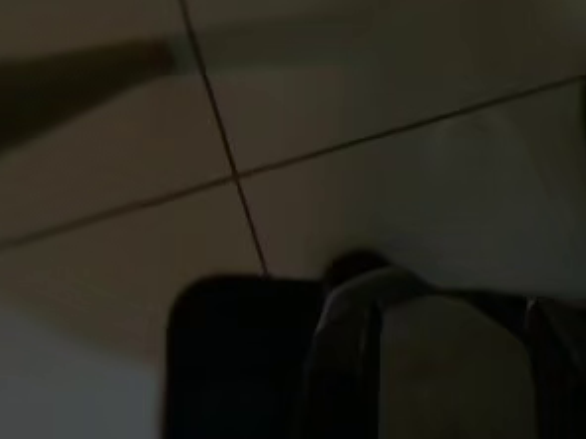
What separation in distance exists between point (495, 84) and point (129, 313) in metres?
0.317

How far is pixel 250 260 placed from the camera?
1.961 ft

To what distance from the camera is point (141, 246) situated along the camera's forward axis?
23.53 inches

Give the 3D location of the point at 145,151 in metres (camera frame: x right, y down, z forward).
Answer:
(-0.101, -0.048, 0.586)

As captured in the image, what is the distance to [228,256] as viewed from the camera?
0.599 metres

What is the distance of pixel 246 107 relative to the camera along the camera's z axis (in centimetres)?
58.2

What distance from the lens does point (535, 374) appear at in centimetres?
10.2

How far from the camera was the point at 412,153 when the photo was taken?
23.42 inches

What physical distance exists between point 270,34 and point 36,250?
0.731 ft

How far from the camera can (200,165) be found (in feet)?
1.934

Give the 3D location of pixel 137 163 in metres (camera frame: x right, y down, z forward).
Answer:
(-0.107, -0.039, 0.587)

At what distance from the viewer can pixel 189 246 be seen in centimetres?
59.9

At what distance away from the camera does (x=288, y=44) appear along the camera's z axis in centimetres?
57.8

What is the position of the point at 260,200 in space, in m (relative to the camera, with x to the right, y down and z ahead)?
(-0.022, -0.013, 0.592)
